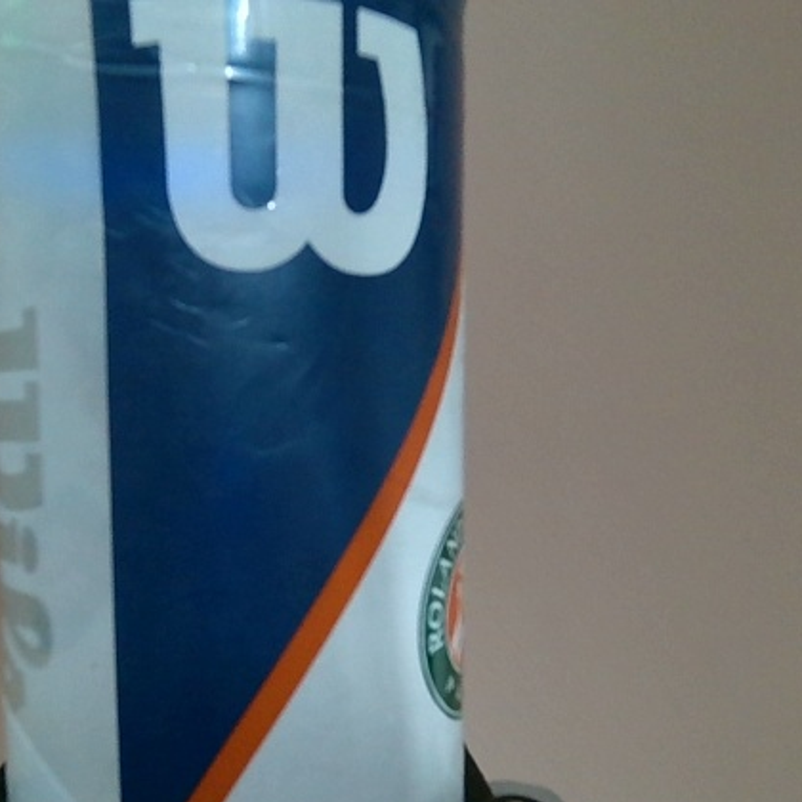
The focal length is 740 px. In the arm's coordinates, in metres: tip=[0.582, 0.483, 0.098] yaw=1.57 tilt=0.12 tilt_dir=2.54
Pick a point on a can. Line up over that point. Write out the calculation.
Can: at (222, 180)
Going straight down, the gripper lands at: (245, 627)
Error right in the image ≈ -0.002 m
Error up in the image ≈ 0.093 m
Image right, in the arm's axes = (cos(yaw), sin(yaw)) = (cos(1.57), sin(1.57)) = (0.001, 1.000)
Image up, in the arm's axes = (-sin(yaw), cos(yaw)) = (-1.000, 0.001)
Move = error right × image right + error up × image up = -0.002 × (0.001, 1.000) + 0.093 × (-1.000, 0.001) = (-0.093, -0.002) m
Target = tip + move = (0.582, 0.483) + (-0.093, -0.002) = (0.489, 0.481) m
Distance to move = √((-0.093)² + (-0.002)²) = 0.093 m
Lined up before moving (within 0.02 m)? 0.093 ≥ 0.02, so no
